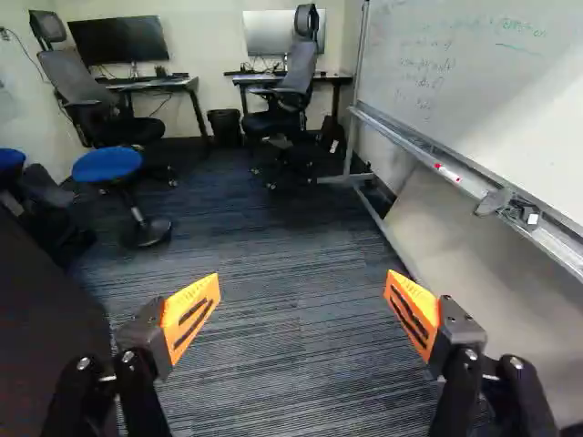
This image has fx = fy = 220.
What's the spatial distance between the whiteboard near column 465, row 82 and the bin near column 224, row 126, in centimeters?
~250 cm
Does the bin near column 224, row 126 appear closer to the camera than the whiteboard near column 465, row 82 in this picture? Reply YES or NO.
NO
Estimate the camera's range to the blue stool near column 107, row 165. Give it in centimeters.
~110 cm
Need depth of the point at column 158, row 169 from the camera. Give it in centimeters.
~219 cm
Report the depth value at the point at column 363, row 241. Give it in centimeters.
~145 cm
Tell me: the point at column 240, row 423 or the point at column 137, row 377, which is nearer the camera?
the point at column 137, row 377
